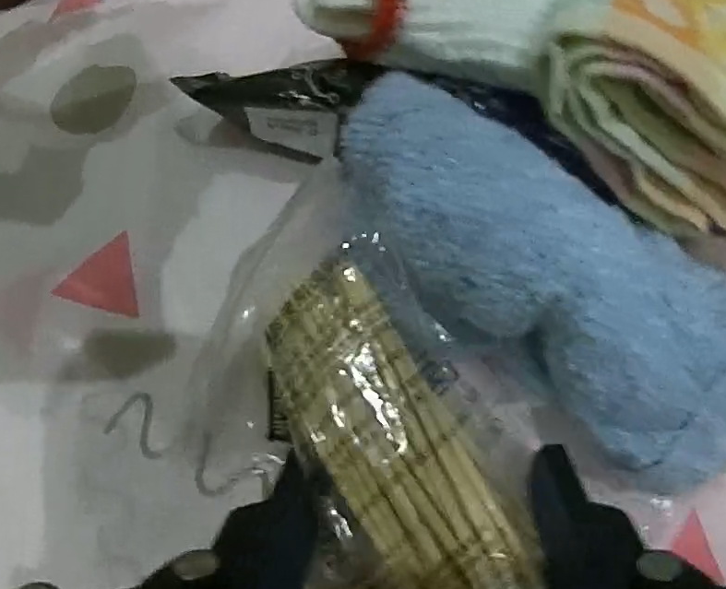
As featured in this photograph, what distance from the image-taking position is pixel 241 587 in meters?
0.072

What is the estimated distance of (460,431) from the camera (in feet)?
0.321

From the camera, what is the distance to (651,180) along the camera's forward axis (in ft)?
0.377

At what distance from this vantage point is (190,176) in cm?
16.5

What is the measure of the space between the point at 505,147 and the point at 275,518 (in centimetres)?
8.1

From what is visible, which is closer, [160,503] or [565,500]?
[565,500]

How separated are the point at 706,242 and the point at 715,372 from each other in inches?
3.29

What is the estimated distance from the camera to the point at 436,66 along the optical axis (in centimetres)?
12.3

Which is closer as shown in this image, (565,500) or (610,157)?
(565,500)

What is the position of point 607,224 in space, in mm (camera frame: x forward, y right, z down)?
(102, 47, -14)

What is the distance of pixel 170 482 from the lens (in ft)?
0.409

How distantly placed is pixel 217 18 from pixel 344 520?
19.1 centimetres

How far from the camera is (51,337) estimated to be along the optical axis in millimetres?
141

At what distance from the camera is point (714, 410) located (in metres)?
0.095

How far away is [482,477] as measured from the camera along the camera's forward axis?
9.3cm

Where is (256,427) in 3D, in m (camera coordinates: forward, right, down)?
(0.129, -0.025, 0.031)

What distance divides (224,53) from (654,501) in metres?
0.200

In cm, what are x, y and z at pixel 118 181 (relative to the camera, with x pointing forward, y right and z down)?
(16.3, -7.7, -3.5)

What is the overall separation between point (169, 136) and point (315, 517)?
0.424ft

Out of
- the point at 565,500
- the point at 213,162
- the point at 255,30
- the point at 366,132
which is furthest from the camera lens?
the point at 255,30

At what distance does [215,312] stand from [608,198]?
0.103m

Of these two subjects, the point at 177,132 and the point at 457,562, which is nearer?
the point at 457,562

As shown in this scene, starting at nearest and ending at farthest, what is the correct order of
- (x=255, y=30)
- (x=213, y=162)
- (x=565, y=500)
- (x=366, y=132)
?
(x=565, y=500), (x=366, y=132), (x=213, y=162), (x=255, y=30)
